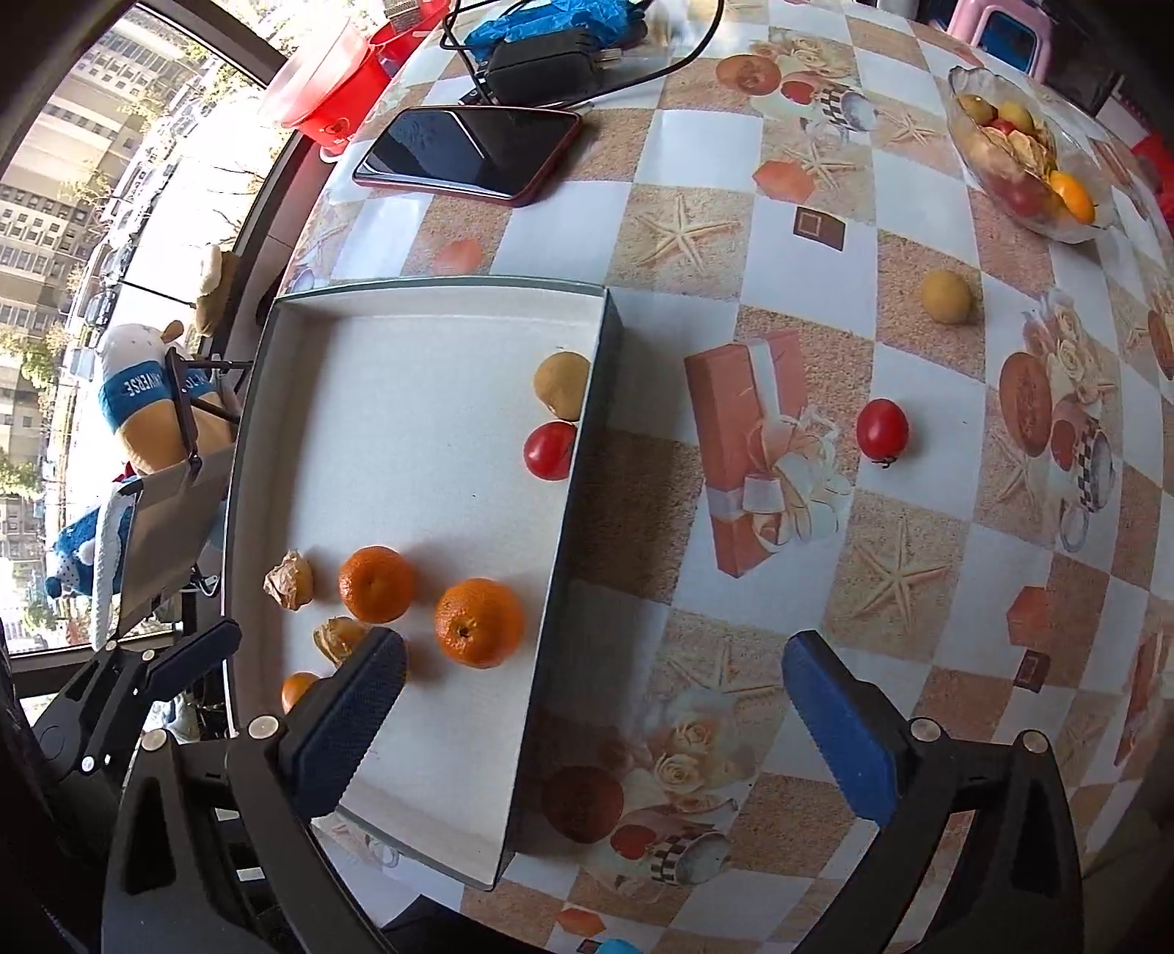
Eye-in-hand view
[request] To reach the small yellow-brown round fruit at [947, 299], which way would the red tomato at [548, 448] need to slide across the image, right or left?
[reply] Right
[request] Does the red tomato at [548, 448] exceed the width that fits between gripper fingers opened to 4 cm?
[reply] No
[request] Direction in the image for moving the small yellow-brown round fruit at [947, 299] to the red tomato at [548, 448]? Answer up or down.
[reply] Down
